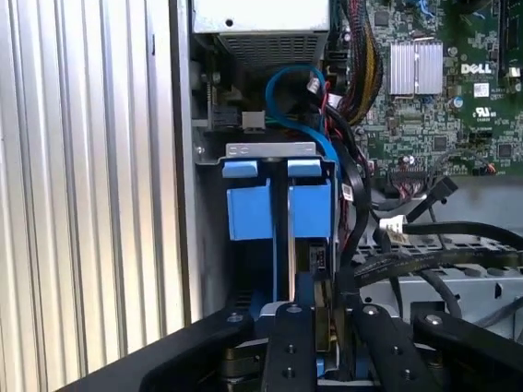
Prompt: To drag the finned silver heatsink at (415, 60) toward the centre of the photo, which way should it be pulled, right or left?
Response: Left

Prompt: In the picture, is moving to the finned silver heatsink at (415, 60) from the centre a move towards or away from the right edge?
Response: Towards

